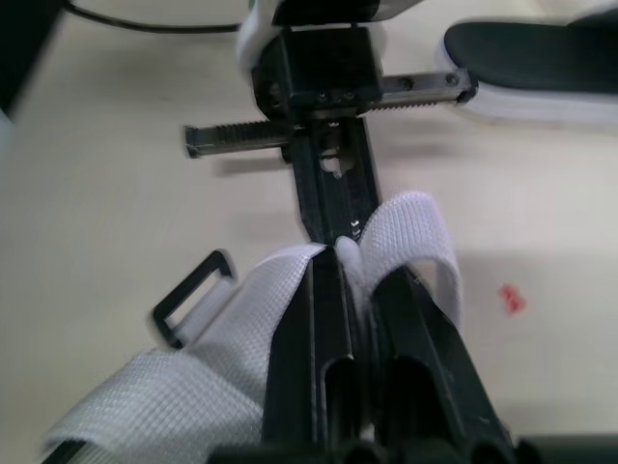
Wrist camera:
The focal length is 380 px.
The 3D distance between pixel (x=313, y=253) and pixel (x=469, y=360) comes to 4.0 cm.
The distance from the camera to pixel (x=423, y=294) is 7.2 cm.
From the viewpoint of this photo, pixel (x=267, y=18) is 12.3 cm away.
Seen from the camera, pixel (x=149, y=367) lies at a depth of 6.9 cm.
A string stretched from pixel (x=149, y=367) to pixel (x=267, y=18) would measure 11.1 cm.
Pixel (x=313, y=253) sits 8.9 cm from the camera.
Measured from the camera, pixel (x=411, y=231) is 8.0 cm away.
